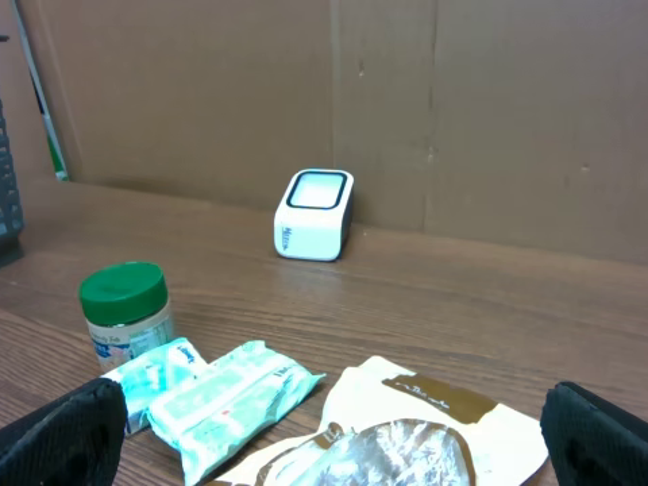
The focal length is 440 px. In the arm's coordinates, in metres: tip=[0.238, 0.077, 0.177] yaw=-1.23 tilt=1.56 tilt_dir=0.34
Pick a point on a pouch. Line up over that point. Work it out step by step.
Pouch: at (423, 432)
Where the gripper would land: below the picture
Error right in the picture ≈ 0.052 m
Error up in the picture ≈ 0.131 m
Picture right, in the arm's axes = (cos(yaw), sin(yaw)) = (cos(-1.23), sin(-1.23)) = (0.334, -0.942)
Picture up, in the arm's axes = (-sin(yaw), cos(yaw)) = (0.942, 0.334)
Move = error right × picture right + error up × picture up = 0.052 × (0.334, -0.942) + 0.131 × (0.942, 0.334) = (0.141, -0.005) m
Target = tip + move = (0.238, 0.077) + (0.141, -0.005) = (0.379, 0.072) m
Length of the move = √(0.141² + (-0.005)²) = 0.141 m
Lined up to begin with (within 0.02 m)? 0.141 ≥ 0.02, so no
